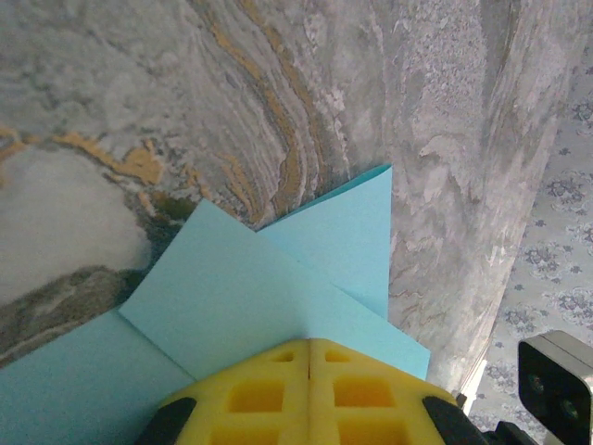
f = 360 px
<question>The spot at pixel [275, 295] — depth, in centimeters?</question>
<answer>Approx. 7.7 cm.</answer>
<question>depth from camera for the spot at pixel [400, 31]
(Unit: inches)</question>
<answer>Approx. 3.6 in.</answer>
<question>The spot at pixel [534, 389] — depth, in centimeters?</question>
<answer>Approx. 18.6 cm.</answer>
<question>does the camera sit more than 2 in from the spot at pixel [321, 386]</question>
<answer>Yes.</answer>
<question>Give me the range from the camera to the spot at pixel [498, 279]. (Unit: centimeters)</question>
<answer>Approx. 43.1 cm.</answer>
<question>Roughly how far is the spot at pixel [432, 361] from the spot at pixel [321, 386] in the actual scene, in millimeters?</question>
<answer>Approx. 217 mm.</answer>
